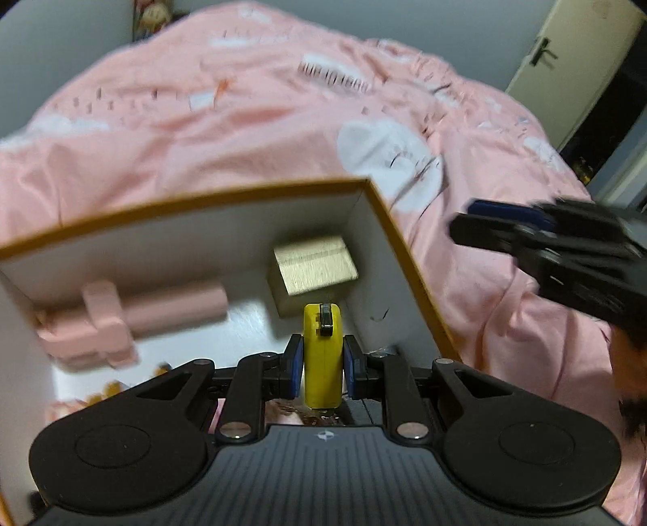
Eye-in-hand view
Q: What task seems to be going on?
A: A gripper seems to be putting a small item into an open box on a bed, or taking it out.
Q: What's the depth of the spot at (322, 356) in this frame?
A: 5.2 in.
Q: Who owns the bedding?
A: The photo can't tell me who owns it.
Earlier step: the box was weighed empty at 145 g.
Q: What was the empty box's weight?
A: 145 g
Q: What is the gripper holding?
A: It appears to be holding a small upright yellow object with a black part at the top.
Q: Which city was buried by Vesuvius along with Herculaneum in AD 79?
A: Pompeii was buried along with Herculaneum.
